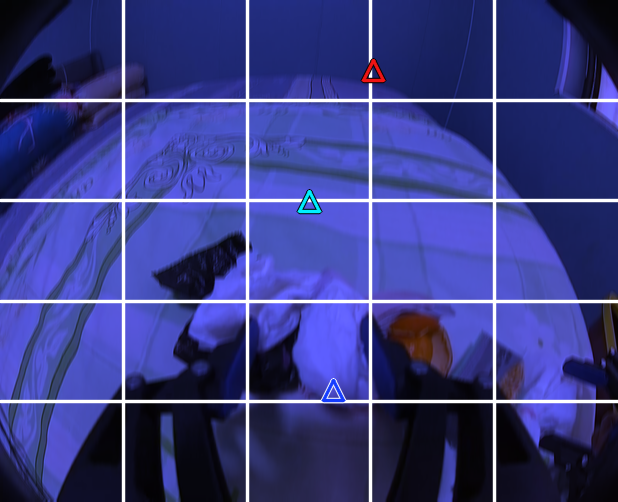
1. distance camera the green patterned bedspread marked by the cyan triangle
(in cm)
Close to 24.2 cm.
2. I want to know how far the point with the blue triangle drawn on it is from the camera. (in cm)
It's roughly 10.3 cm from the lens.
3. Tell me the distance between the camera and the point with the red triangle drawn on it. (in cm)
That's 99.9 cm.
